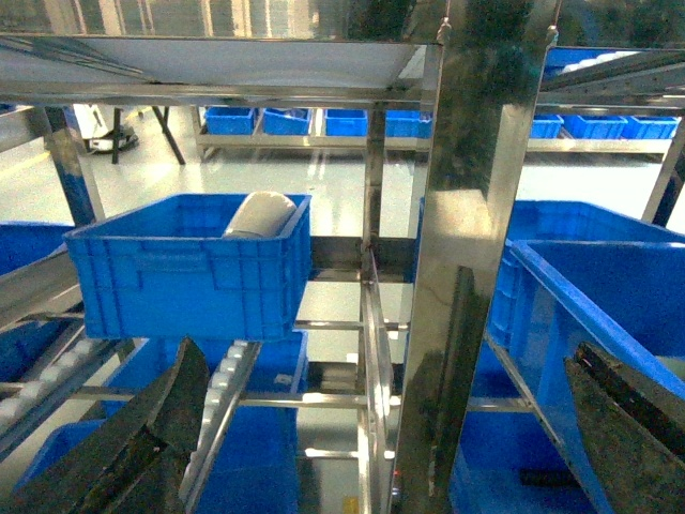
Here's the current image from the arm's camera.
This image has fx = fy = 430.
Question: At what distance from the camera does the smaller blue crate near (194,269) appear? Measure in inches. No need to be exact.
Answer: Somewhere near 24 inches.

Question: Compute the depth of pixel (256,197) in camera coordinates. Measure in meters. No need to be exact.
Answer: Depth: 0.92 meters.

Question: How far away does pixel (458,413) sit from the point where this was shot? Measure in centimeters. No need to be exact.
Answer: I'd estimate 25 centimeters.

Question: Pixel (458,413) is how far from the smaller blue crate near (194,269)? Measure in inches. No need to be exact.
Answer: roughly 19 inches

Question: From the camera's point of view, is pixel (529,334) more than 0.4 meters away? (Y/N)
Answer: Y

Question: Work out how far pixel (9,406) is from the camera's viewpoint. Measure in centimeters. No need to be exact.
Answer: I'd say 51 centimeters.

